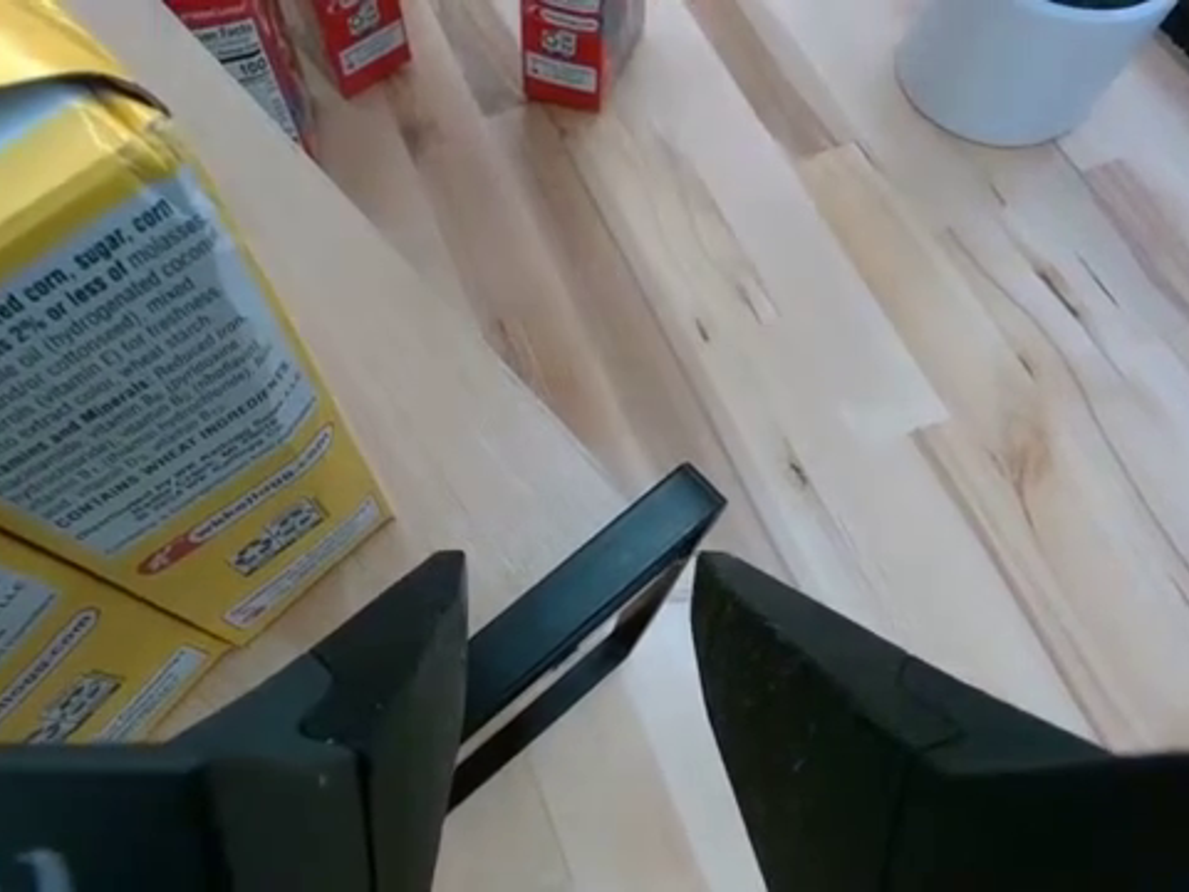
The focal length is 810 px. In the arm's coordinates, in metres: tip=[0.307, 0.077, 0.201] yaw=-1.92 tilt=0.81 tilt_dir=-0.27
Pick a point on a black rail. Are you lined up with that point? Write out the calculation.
Black rail: pixel (588, 608)
Where the gripper would land if it went straight down: (585, 636)
Gap right in the picture ≈ 0.001 m
Gap up in the picture ≈ 0.004 m
Picture right, in the arm's axes = (cos(yaw), sin(yaw)) = (cos(-1.92), sin(-1.92)) = (-0.342, -0.940)
Picture up, in the arm's axes = (-sin(yaw), cos(yaw)) = (0.940, -0.342)
Move = gap right × picture right + gap up × picture up = 0.001 × (-0.342, -0.940) + 0.004 × (0.940, -0.342) = (0.003, -0.002) m
Target = tip + move = (0.307, 0.077) + (0.003, -0.002) = (0.310, 0.075) m
Length of the move = √(0.003² + (-0.002)²) = 0.004 m
Lined up (within 0.02 m)? 0.004 < 0.02, so yes
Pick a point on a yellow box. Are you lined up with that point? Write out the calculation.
Yellow box: pixel (53, 348)
Where the gripper would land if it went straight down: (585, 636)
Gap right in the picture ≈ -0.048 m
Gap up in the picture ≈ 0.009 m
Picture right, in the arm's axes = (cos(yaw), sin(yaw)) = (cos(-1.92), sin(-1.92)) = (-0.342, -0.940)
Picture up, in the arm's axes = (-sin(yaw), cos(yaw)) = (0.940, -0.342)
Move = gap right × picture right + gap up × picture up = -0.048 × (-0.342, -0.940) + 0.009 × (0.940, -0.342) = (0.025, 0.042) m
Target = tip + move = (0.307, 0.077) + (0.025, 0.042) = (0.332, 0.119) m
Length of the move = √(0.025² + 0.042²) = 0.049 m
Lined up (within 0.02 m)? 0.049 ≥ 0.02, so no
